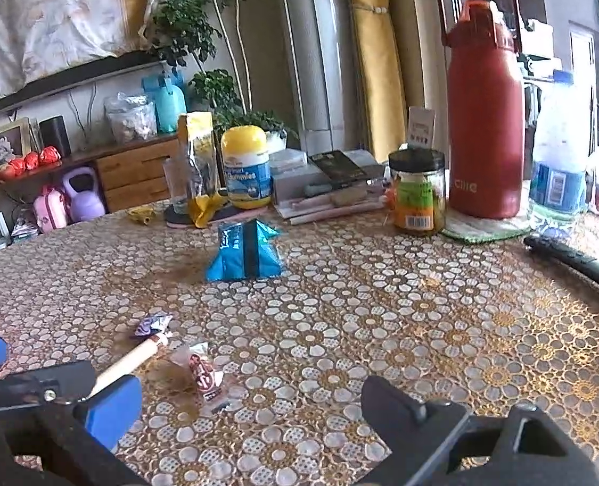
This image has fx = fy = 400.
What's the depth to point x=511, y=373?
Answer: The camera is 224 mm from point x=511, y=373.
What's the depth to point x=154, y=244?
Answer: The camera is 473 mm from point x=154, y=244.
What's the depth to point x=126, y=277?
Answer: The camera is 398 mm from point x=126, y=277.
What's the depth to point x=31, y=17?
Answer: The camera is 1270 mm from point x=31, y=17.
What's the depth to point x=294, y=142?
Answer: The camera is 1771 mm from point x=294, y=142.
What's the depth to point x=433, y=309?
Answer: The camera is 299 mm from point x=433, y=309.
